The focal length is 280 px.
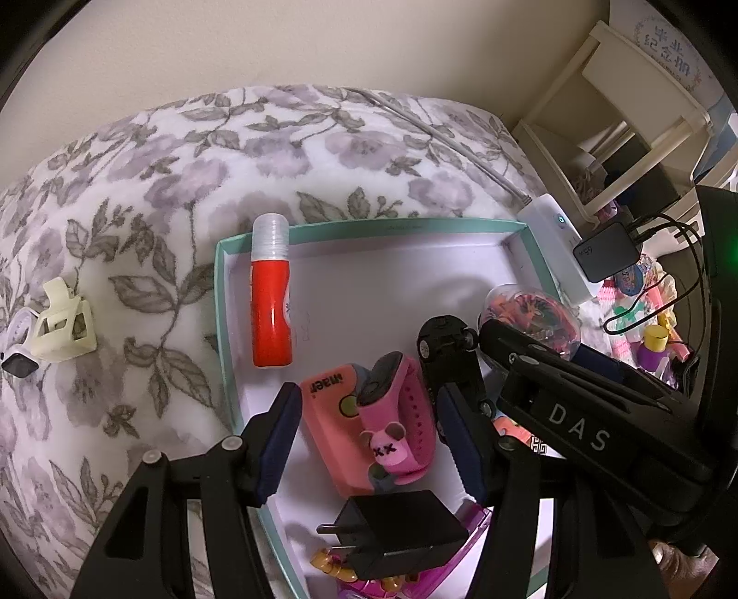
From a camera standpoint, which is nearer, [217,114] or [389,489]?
[389,489]

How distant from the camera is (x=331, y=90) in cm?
23.8

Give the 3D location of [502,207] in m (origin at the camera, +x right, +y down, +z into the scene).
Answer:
(0.131, -0.107, 0.240)

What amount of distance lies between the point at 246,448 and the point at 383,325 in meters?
0.111

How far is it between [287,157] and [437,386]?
0.646 ft

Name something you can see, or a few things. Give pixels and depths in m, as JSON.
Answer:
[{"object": "salmon-pink card", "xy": [332, 415], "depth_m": 0.126}, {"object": "floral blanket", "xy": [162, 184], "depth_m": 0.158}]

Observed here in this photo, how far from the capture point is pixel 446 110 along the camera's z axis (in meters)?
0.281

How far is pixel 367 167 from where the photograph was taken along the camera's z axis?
0.209m

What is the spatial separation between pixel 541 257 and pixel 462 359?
12.0 centimetres

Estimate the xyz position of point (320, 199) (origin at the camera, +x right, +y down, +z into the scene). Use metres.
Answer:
(-0.034, -0.084, 0.188)

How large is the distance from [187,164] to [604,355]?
329 mm

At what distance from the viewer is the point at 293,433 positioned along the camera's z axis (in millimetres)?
98

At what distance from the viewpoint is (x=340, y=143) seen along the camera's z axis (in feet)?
0.691

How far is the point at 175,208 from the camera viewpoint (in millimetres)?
157

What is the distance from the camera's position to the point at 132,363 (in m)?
0.123

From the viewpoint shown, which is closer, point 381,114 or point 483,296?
point 483,296

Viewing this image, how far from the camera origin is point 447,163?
0.238 metres

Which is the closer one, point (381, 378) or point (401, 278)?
point (381, 378)
